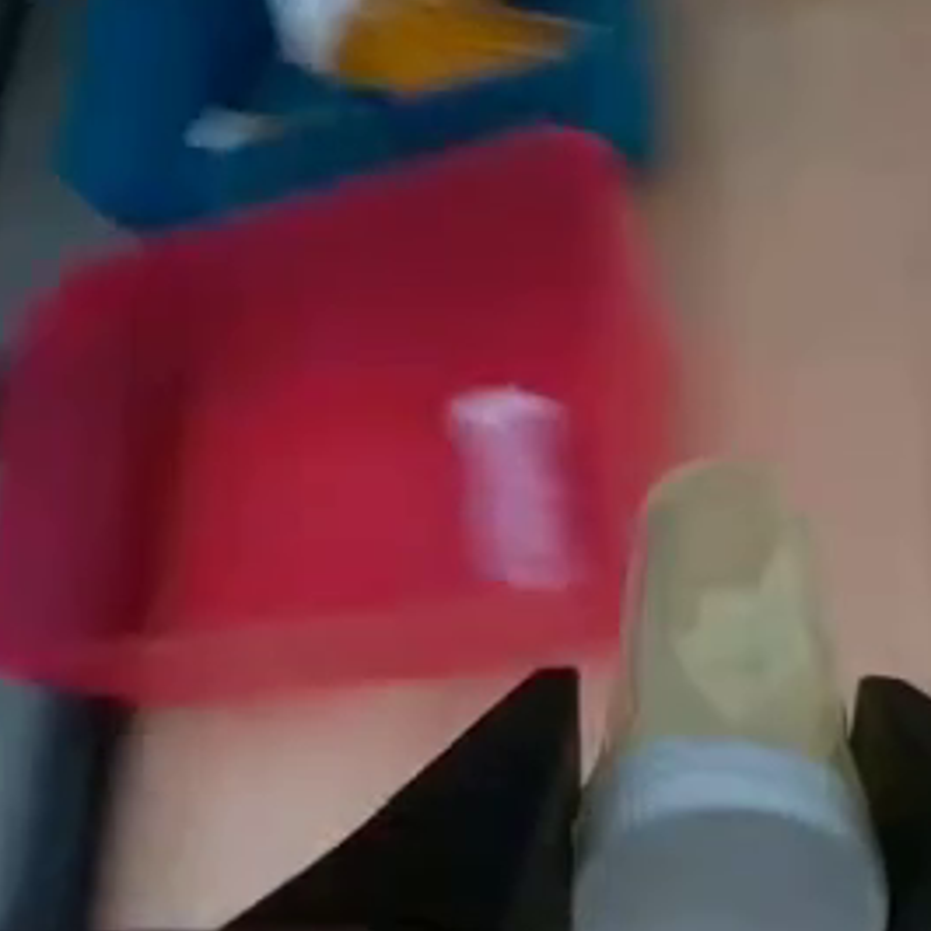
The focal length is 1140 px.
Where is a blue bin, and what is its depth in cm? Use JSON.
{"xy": [180, 40], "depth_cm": 39.9}
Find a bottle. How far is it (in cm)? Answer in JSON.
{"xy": [733, 873], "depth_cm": 8.3}
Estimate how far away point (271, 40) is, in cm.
43.1
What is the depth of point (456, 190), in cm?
29.6
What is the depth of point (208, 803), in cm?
32.7
